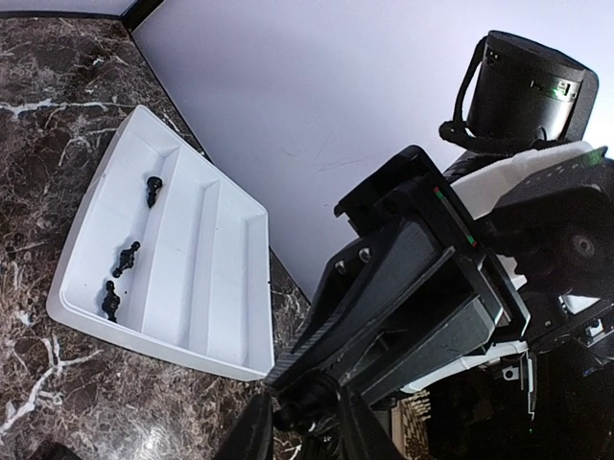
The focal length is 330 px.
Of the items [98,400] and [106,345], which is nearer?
[98,400]

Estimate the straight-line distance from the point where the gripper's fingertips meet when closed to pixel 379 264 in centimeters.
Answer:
5.3

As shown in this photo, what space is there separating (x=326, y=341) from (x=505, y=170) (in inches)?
3.47

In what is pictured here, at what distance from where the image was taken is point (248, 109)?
55.2cm

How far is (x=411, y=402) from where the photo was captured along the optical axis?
0.831m

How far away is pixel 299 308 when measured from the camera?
585 mm

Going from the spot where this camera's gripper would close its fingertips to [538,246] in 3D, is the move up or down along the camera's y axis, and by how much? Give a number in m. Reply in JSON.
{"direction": "up", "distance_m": 0.050}

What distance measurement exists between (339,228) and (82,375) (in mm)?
498

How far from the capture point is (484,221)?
12.5 centimetres

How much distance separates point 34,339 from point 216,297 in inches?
9.31

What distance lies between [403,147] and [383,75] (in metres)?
0.128

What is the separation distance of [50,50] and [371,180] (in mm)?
426

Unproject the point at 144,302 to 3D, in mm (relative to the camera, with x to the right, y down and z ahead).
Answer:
(-142, 65, 275)

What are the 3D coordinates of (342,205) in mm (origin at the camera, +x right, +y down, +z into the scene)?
(22, -13, 163)

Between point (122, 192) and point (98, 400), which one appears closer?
point (98, 400)

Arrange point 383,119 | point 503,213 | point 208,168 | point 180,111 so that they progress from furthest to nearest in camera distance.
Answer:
1. point 180,111
2. point 383,119
3. point 208,168
4. point 503,213

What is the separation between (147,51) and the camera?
0.522m

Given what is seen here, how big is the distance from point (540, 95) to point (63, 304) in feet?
1.050

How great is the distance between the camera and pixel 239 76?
0.526 metres

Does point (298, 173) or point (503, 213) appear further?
point (298, 173)

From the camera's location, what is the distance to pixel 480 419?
3.072 meters

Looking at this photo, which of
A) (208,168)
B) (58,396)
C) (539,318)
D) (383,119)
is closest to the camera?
(58,396)

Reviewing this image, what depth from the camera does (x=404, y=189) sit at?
0.121 m

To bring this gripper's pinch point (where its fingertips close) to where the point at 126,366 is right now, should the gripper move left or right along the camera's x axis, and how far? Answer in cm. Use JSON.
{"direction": "left", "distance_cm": 16.1}

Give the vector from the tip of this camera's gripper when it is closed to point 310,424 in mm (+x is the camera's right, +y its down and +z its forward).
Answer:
(1, 9, 3)

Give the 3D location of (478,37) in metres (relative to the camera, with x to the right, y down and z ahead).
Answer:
(0.296, -0.320, 0.423)

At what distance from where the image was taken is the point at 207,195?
0.460m
